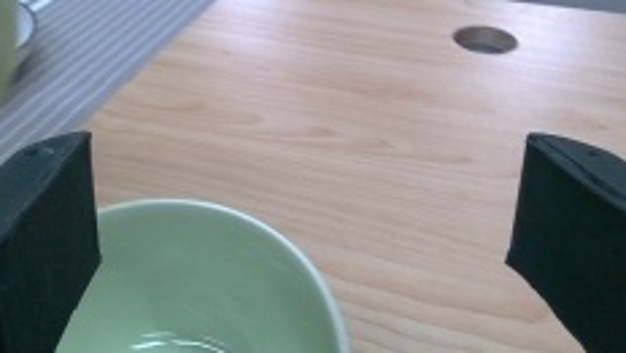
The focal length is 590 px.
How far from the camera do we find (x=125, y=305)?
8.33 inches

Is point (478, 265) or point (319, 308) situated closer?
point (319, 308)

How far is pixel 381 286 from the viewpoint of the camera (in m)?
0.289

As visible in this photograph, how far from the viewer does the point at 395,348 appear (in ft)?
0.865

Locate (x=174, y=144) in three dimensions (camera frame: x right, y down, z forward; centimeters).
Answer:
(-8.9, -2.1, 36.6)

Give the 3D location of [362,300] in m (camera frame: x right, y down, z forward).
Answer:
(0.022, 0.057, 0.282)

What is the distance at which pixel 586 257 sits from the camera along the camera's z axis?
0.281ft

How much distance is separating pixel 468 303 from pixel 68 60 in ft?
1.125

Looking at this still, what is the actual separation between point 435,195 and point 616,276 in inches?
10.19

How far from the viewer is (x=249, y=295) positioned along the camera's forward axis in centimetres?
20.5

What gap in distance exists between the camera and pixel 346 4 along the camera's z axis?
0.531m

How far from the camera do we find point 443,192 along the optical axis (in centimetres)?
34.1

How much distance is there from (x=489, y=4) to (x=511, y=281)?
1.060 ft

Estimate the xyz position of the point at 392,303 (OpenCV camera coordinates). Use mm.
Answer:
(36, 58, 282)

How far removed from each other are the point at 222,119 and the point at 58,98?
0.408 ft

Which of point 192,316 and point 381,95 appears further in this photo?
point 381,95

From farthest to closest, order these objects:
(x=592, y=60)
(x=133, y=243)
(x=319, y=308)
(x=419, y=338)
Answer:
(x=592, y=60) → (x=419, y=338) → (x=133, y=243) → (x=319, y=308)

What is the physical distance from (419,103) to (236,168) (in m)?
0.139

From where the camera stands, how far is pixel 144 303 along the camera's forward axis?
214 millimetres

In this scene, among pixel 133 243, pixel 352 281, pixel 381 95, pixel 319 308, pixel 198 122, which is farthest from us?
pixel 381 95

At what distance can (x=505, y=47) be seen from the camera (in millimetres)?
473

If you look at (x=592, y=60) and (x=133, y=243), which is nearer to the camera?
(x=133, y=243)
